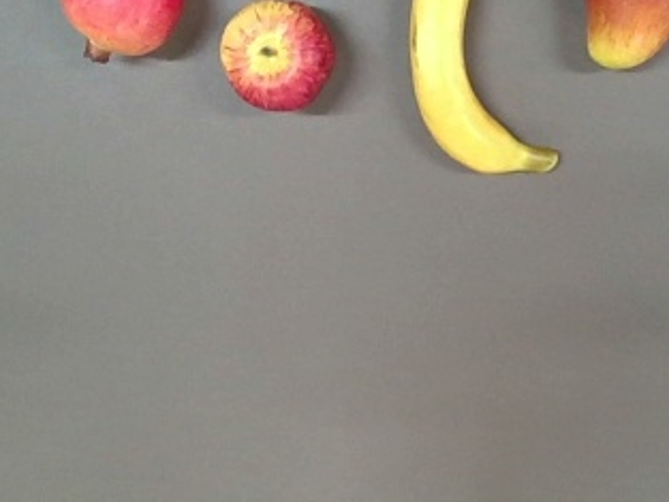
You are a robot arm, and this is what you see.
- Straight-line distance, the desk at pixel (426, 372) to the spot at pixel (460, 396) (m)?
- About 0.032 metres.
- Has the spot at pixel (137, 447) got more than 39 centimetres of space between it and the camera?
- Yep.
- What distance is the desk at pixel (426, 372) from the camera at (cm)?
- About 63.1 centimetres.
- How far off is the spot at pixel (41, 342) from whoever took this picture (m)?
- About 0.681 metres.
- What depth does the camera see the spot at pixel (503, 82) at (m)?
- About 0.574 metres.
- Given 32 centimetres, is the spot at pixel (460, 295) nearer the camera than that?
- Nope.
